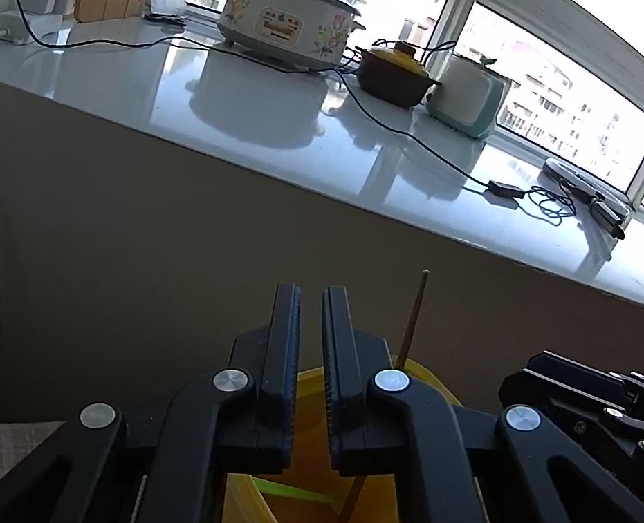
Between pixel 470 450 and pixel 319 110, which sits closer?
pixel 470 450

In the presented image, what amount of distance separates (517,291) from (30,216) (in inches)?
16.49

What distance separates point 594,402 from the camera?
12.0 cm

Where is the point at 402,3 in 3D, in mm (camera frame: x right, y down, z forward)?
(203, -614, 880)

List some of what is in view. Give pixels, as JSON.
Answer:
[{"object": "thin brown wooden chopstick", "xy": [414, 320]}]

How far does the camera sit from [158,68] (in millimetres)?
412

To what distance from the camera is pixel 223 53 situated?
613mm

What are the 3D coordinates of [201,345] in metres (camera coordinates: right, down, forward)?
(-0.104, 0.076, 0.360)

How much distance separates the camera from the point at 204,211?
297mm

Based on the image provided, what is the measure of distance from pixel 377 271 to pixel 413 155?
0.227 m

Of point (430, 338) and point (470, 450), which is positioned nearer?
point (470, 450)

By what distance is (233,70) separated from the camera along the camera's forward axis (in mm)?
537

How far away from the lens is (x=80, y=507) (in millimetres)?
49

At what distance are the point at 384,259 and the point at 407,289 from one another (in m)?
0.036

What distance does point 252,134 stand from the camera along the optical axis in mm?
344

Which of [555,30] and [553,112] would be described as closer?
[555,30]

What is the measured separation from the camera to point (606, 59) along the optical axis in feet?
3.001

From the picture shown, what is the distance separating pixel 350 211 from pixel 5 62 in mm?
330
